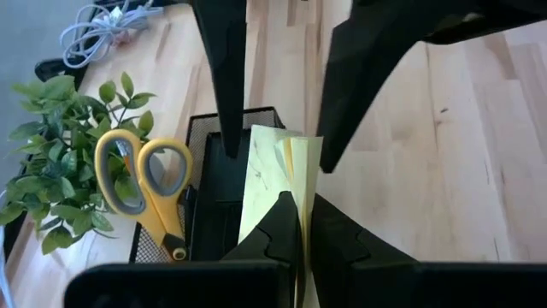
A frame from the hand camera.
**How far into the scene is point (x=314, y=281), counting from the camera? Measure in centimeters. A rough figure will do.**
~9 cm

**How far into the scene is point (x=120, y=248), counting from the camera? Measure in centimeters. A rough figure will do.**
~34 cm

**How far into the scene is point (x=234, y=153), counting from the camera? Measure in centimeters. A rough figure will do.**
~11 cm

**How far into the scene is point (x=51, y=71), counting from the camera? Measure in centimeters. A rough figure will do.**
~47 cm

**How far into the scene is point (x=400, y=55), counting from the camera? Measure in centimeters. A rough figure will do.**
~10 cm

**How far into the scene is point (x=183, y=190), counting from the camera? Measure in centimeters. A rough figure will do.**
~22 cm

